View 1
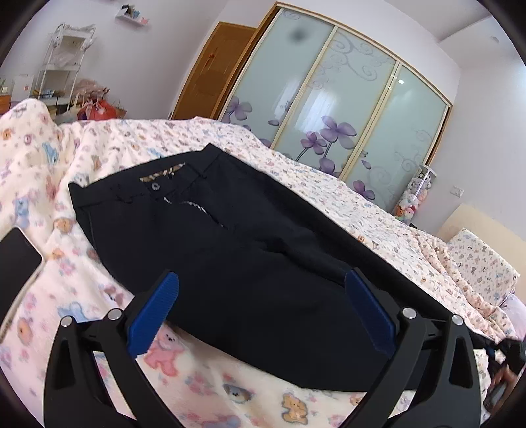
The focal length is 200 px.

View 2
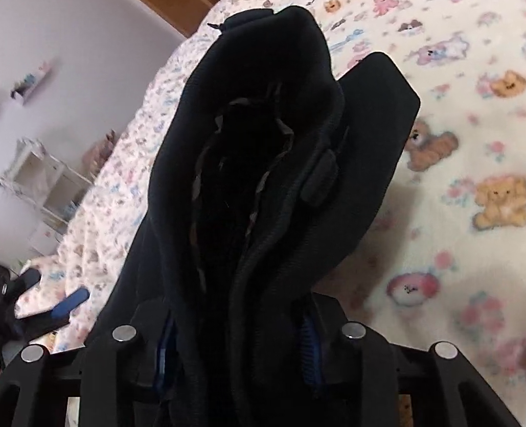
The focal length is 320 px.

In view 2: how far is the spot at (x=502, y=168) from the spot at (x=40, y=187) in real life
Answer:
231.7 centimeters.
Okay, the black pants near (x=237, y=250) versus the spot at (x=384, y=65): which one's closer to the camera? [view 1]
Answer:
The black pants near (x=237, y=250).
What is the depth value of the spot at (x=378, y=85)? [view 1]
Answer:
165.1 centimeters.
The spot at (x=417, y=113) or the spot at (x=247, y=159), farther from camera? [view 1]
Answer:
The spot at (x=417, y=113).
